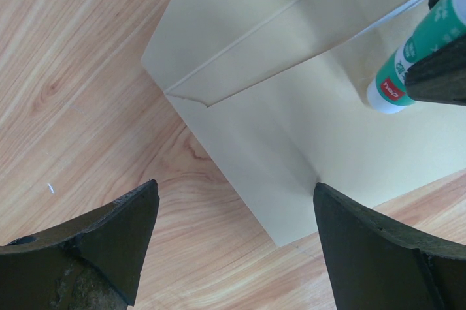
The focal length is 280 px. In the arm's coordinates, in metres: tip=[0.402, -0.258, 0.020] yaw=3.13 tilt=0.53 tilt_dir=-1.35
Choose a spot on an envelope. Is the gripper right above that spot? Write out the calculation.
Envelope: at (285, 127)
Where the gripper would land: (237, 183)
Gap right in the image ≈ 0.025 m
Gap up in the image ≈ 0.033 m
Image right, in the arm's axes = (cos(yaw), sin(yaw)) = (cos(3.13), sin(3.13)) = (-1.000, 0.012)
Image up, in the arm's axes = (-sin(yaw), cos(yaw)) = (-0.012, -1.000)
Move = gap right × image right + gap up × image up = 0.025 × (-1.000, 0.012) + 0.033 × (-0.012, -1.000) = (-0.025, -0.033) m
Target = tip + move = (0.402, -0.258) + (-0.025, -0.033) = (0.377, -0.291) m
Length of the move = √((-0.025)² + (-0.033)²) = 0.041 m
Lined up (within 0.02 m)? 0.041 ≥ 0.02, so no
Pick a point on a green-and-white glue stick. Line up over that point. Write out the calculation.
Green-and-white glue stick: at (459, 13)
Where the gripper would land: (237, 183)
Gap right in the image ≈ 0.058 m
Gap up in the image ≈ 0.079 m
Image right, in the arm's axes = (cos(yaw), sin(yaw)) = (cos(3.13), sin(3.13)) = (-1.000, 0.012)
Image up, in the arm's axes = (-sin(yaw), cos(yaw)) = (-0.012, -1.000)
Move = gap right × image right + gap up × image up = 0.058 × (-1.000, 0.012) + 0.079 × (-0.012, -1.000) = (-0.059, -0.078) m
Target = tip + move = (0.402, -0.258) + (-0.059, -0.078) = (0.343, -0.336) m
Length of the move = √((-0.059)² + (-0.078)²) = 0.098 m
Lined up before the move (within 0.02 m)? 0.098 ≥ 0.02, so no
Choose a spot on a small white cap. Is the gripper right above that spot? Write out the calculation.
Small white cap: at (378, 102)
Where the gripper would land: (237, 183)
Gap right in the image ≈ 0.061 m
Gap up in the image ≈ 0.049 m
Image right, in the arm's axes = (cos(yaw), sin(yaw)) = (cos(3.13), sin(3.13)) = (-1.000, 0.012)
Image up, in the arm's axes = (-sin(yaw), cos(yaw)) = (-0.012, -1.000)
Move = gap right × image right + gap up × image up = 0.061 × (-1.000, 0.012) + 0.049 × (-0.012, -1.000) = (-0.062, -0.048) m
Target = tip + move = (0.402, -0.258) + (-0.062, -0.048) = (0.340, -0.306) m
Length of the move = √((-0.062)² + (-0.048)²) = 0.078 m
Lined up (within 0.02 m)? 0.078 ≥ 0.02, so no
